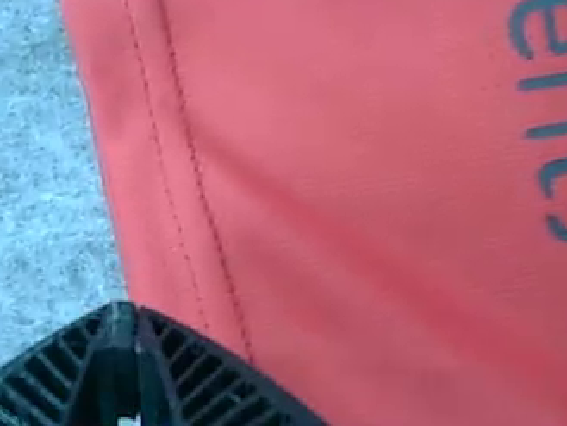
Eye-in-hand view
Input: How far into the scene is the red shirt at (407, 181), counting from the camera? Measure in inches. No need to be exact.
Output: 6 in
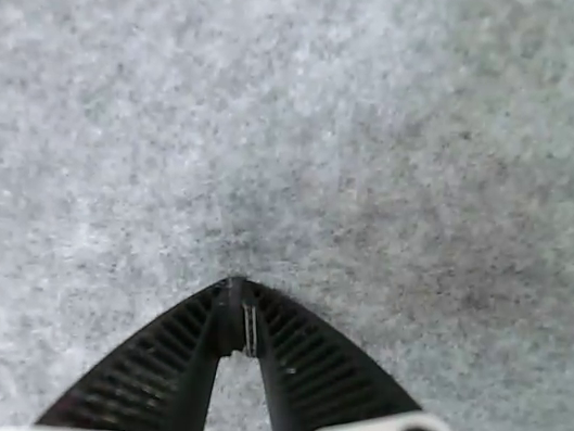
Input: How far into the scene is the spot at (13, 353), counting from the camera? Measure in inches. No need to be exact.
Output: 5 in
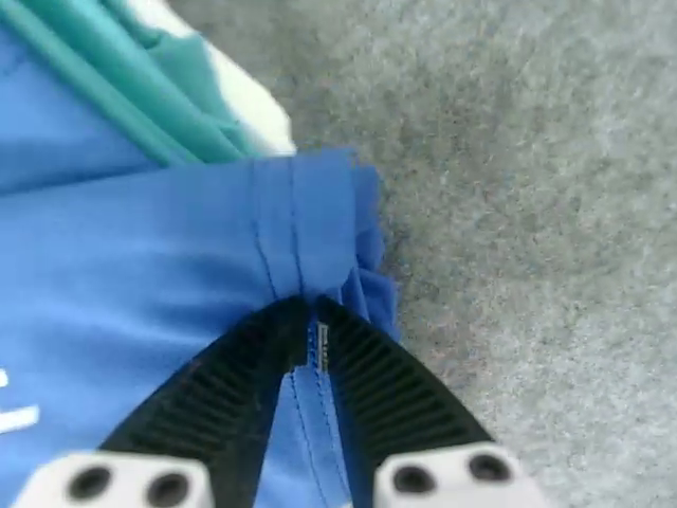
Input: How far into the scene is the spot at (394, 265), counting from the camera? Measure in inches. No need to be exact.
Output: 6 in
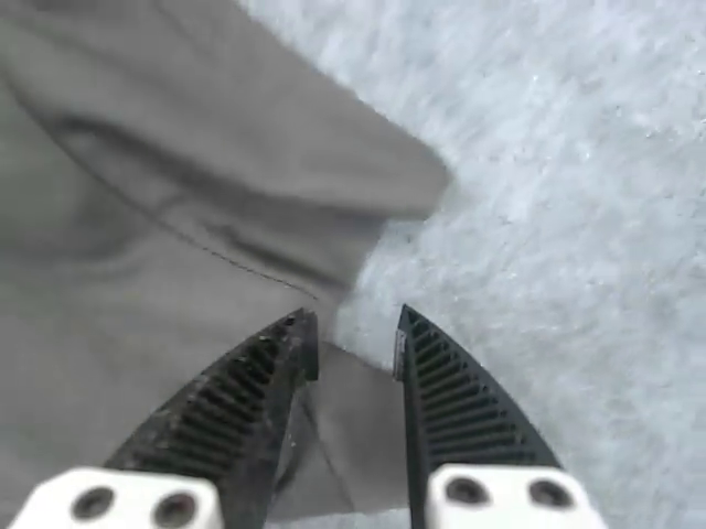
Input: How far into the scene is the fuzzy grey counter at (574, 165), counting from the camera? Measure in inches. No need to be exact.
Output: 6 in
